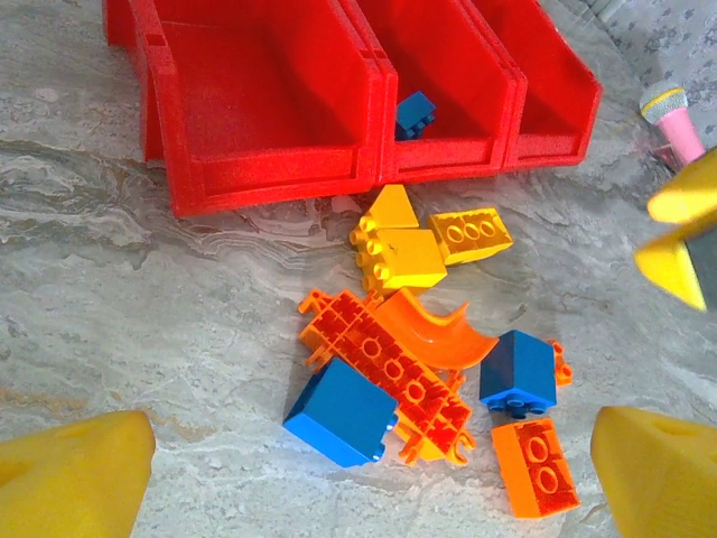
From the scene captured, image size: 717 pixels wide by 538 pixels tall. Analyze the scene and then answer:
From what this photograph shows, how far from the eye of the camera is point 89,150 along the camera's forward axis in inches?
9.30

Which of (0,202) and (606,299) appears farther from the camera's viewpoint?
(606,299)

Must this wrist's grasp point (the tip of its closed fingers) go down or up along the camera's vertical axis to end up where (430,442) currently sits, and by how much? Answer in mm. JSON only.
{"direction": "down", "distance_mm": 50}

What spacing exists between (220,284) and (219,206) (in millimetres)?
41

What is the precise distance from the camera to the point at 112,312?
20.5cm

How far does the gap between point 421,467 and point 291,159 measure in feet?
0.589

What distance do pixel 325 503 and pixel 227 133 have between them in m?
0.220

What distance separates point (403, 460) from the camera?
231 mm

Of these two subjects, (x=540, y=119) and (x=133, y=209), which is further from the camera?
(x=540, y=119)

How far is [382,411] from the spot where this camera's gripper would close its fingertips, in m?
0.117

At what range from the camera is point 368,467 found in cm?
22.2

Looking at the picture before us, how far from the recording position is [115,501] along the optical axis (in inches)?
3.21

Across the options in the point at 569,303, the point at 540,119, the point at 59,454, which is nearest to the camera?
the point at 59,454

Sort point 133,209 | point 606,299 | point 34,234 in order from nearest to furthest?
point 34,234 → point 133,209 → point 606,299

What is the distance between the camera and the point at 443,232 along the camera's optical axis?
295 millimetres

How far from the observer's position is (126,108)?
259 millimetres

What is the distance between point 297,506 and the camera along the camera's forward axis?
0.657 ft

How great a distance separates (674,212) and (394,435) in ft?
0.719

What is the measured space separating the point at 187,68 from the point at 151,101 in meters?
0.099

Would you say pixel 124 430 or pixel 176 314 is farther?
pixel 176 314

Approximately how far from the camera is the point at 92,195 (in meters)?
0.226

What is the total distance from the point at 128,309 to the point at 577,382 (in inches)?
11.50

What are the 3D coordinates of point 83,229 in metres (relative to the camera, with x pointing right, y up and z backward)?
(-0.139, 0.020, -0.216)

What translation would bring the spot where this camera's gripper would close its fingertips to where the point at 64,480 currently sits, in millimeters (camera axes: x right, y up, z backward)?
(-49, 2, 24)

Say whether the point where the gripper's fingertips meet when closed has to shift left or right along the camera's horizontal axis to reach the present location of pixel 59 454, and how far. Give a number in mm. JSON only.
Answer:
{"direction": "left", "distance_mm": 51}

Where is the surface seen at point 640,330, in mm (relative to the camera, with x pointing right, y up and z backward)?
(237, -52, -374)

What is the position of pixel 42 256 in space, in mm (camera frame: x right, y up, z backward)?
(-150, 6, -203)
